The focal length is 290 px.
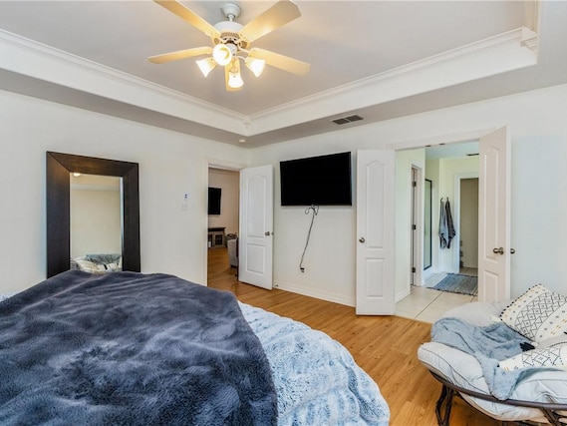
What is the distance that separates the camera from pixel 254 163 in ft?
16.5

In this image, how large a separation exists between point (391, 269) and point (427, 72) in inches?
84.7

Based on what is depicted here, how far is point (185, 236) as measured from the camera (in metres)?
4.05

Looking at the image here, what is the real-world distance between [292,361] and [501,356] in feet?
5.43

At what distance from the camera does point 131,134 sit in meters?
3.50

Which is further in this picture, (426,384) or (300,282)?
(300,282)

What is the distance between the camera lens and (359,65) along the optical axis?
2733mm

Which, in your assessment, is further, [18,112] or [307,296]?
[307,296]

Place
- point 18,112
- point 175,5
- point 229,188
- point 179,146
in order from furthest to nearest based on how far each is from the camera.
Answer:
point 229,188
point 179,146
point 18,112
point 175,5

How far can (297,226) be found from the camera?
448 cm

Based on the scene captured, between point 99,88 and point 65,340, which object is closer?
point 65,340

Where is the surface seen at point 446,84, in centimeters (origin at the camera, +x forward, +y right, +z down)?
(262, 148, -117)

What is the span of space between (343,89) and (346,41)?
0.87 m

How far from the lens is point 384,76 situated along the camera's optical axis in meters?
2.91

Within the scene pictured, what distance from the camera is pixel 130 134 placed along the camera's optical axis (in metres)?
3.49

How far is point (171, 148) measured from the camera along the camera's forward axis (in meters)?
3.92

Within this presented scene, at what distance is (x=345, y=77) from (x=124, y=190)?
2792mm

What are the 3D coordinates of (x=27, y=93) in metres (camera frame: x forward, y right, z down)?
(2.69, -2.45, -1.14)

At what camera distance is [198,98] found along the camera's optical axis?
11.4 feet

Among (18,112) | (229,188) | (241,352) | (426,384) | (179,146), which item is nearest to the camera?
(241,352)

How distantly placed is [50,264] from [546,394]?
385 centimetres

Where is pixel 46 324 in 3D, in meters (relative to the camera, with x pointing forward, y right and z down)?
(1.26, -1.06, 0.50)

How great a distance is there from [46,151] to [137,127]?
39.5 inches
